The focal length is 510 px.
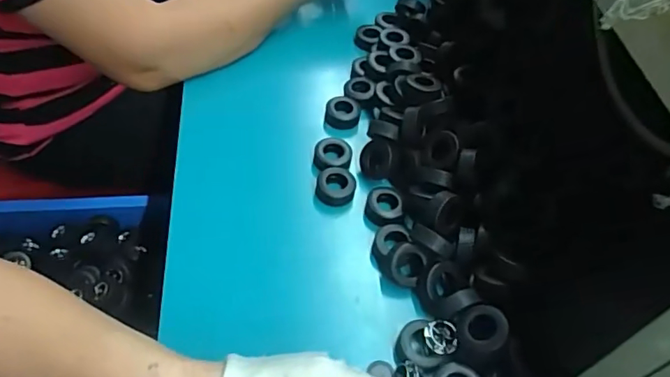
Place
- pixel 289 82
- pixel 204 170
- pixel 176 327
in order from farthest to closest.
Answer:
pixel 289 82 → pixel 204 170 → pixel 176 327

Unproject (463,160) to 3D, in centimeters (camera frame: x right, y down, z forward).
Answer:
(11.0, -2.4, 43.7)

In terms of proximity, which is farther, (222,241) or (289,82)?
(289,82)

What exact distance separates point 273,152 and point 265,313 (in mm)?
177

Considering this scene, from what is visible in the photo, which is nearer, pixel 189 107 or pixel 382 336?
pixel 382 336

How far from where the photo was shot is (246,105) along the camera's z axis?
0.553m

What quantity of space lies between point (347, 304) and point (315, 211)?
10.7cm

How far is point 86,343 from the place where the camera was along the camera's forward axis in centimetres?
30.4

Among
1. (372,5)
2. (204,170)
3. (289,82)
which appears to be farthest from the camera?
(372,5)

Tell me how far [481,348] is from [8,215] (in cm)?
60.3

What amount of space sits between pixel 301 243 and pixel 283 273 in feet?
0.113

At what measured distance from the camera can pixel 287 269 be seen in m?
0.436

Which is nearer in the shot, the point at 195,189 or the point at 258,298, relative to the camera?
the point at 258,298

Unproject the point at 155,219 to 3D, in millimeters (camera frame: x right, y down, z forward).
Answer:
(-240, 42, 679)

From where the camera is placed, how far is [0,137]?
2.204ft

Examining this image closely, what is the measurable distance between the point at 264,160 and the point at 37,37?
12.68 inches

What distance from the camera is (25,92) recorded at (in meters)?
0.634

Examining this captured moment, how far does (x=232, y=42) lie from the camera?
1.781 feet

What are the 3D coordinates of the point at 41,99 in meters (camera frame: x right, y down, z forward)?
(-0.378, -0.115, 0.654)

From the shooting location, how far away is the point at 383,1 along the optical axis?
0.735 m

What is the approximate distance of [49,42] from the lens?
0.602 metres

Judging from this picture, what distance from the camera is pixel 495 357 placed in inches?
14.94

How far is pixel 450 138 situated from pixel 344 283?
0.161m
